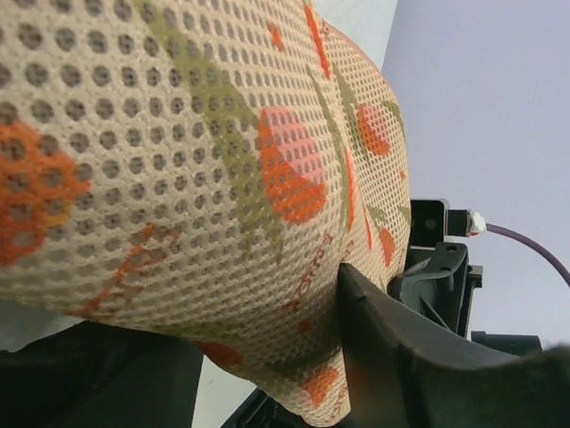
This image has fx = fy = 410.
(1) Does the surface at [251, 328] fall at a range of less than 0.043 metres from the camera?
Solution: No
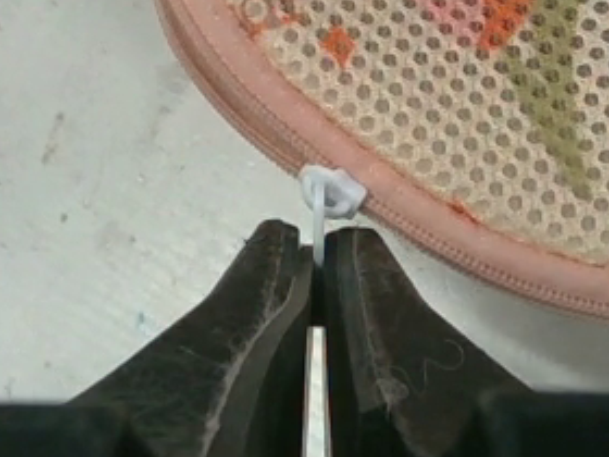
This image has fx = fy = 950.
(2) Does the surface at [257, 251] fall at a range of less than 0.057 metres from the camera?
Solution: No
